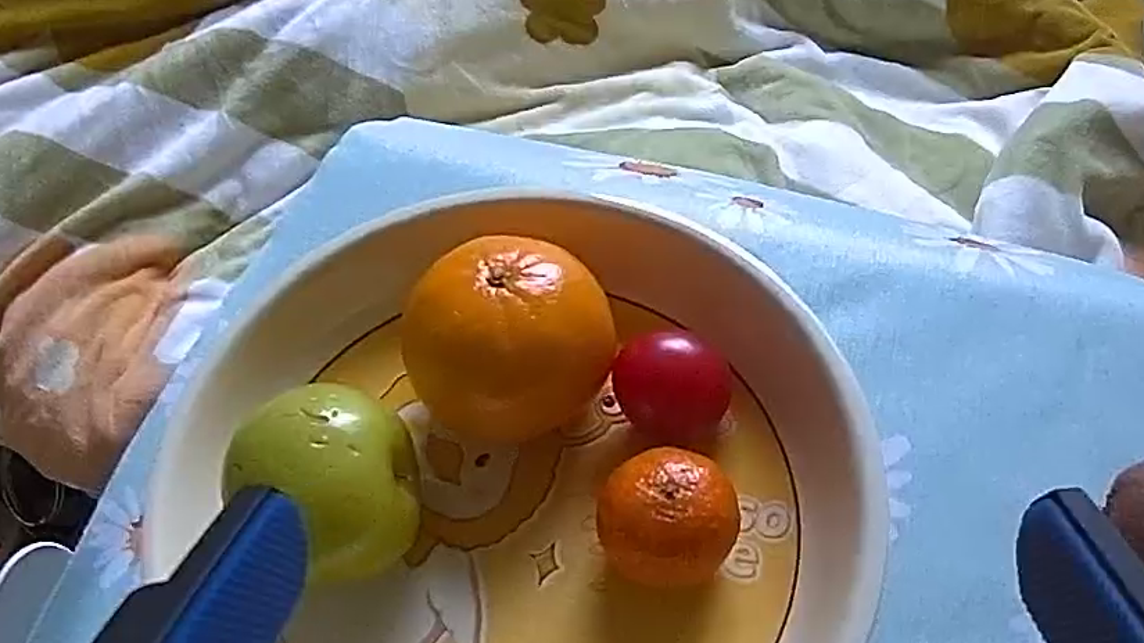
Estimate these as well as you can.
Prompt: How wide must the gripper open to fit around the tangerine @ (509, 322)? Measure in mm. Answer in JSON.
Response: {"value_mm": 58}

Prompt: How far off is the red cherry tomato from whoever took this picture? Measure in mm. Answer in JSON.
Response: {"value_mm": 228}

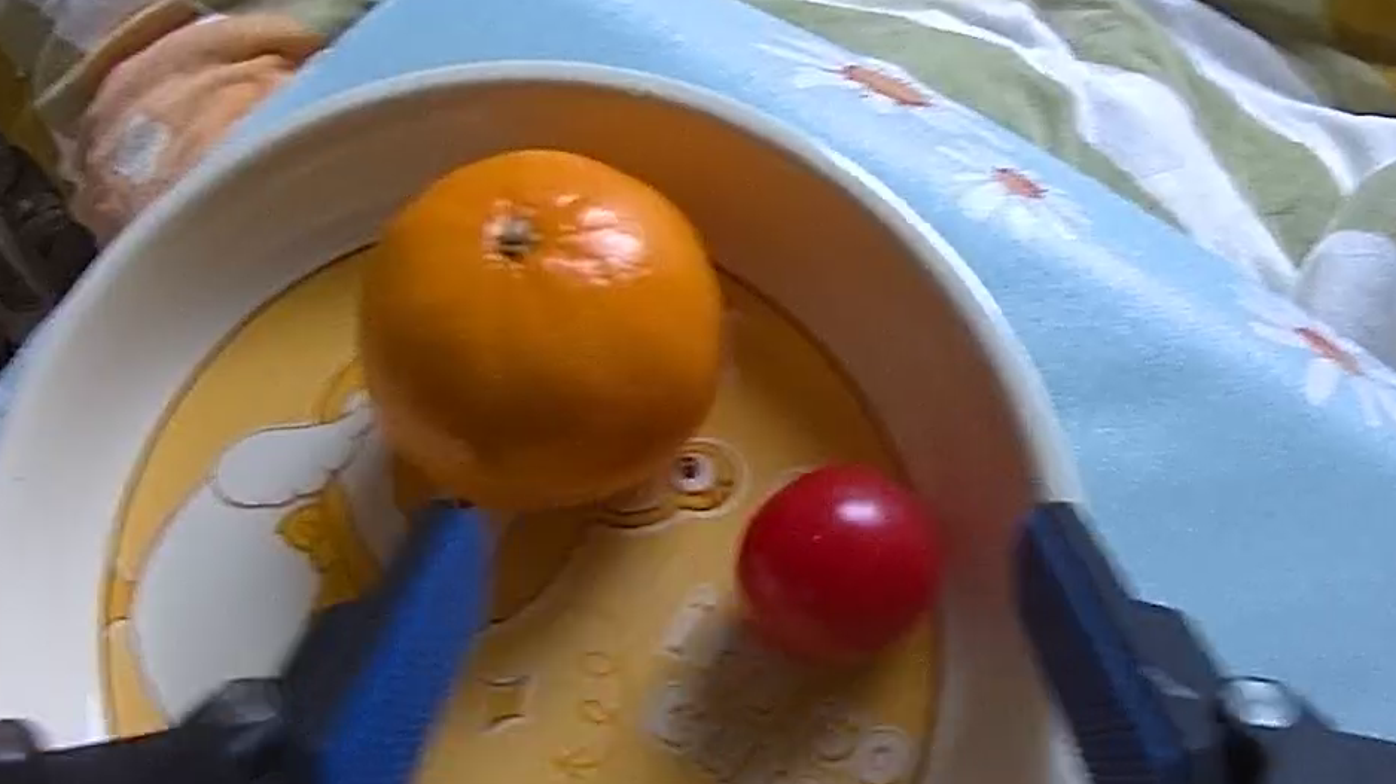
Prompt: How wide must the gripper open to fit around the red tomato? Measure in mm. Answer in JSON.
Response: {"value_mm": 29}

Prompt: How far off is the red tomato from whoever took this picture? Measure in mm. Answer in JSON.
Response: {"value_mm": 122}

